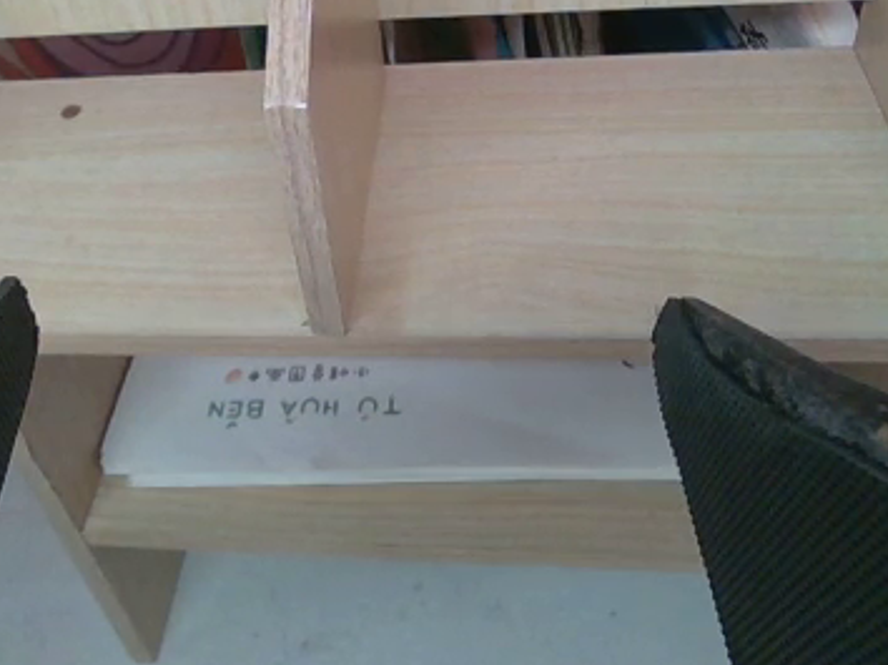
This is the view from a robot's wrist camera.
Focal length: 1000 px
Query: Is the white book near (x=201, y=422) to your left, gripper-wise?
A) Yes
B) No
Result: A
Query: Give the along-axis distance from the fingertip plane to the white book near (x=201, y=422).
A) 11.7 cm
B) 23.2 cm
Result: A
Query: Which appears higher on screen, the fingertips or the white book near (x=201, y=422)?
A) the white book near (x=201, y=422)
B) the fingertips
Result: B
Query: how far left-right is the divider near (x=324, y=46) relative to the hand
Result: 0.8 cm left
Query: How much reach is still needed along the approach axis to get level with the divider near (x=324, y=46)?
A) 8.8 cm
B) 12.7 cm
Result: B
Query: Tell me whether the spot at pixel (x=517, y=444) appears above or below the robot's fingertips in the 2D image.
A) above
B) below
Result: B
